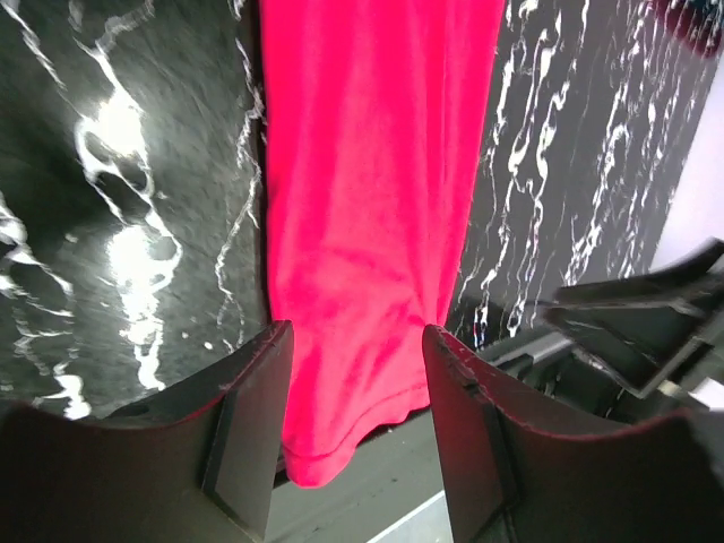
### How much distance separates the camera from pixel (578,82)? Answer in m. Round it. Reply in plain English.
As far as I can tell, pixel (578,82) is 0.38 m from the camera.

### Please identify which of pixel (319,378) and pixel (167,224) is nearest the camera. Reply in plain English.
Between pixel (167,224) and pixel (319,378), the nearer to the camera turns out to be pixel (167,224).

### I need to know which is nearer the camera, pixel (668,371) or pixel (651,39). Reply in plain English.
Of the two, pixel (668,371) and pixel (651,39), the one nearest the camera is pixel (668,371).

